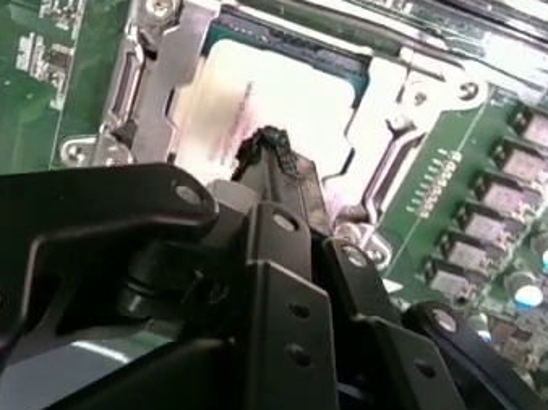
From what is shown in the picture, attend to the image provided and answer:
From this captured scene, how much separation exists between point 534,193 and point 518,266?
26mm

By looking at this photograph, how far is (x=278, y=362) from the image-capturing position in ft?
0.265

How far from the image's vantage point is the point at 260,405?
0.237 ft

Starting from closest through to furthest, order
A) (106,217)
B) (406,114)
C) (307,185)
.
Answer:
(106,217) → (307,185) → (406,114)

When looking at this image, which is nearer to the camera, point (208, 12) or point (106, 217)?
point (106, 217)

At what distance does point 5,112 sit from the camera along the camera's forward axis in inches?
7.13

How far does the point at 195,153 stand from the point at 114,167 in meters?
0.068

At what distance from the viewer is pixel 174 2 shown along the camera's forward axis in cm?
16.0

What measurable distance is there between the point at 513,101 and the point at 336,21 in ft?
0.171

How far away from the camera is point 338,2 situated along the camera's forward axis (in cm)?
16.3

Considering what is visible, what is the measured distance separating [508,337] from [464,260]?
3.9cm

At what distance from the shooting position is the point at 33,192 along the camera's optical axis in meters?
0.093

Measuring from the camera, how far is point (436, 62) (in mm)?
169

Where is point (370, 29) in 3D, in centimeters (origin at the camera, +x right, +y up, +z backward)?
(2.4, 4.4, -16.6)

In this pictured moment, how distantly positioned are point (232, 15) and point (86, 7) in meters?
0.039

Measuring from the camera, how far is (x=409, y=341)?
10.2 centimetres

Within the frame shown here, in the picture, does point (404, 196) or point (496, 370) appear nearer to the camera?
point (496, 370)

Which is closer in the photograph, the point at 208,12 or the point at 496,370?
the point at 496,370

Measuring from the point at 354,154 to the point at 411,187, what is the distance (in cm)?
2.3

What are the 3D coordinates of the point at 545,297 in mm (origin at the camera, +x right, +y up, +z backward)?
(85, -29, -206)

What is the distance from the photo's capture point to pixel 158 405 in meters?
0.076

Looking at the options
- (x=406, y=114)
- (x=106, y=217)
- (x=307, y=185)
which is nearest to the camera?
(x=106, y=217)

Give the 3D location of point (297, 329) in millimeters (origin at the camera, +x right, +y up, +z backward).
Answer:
(3, -17, -90)
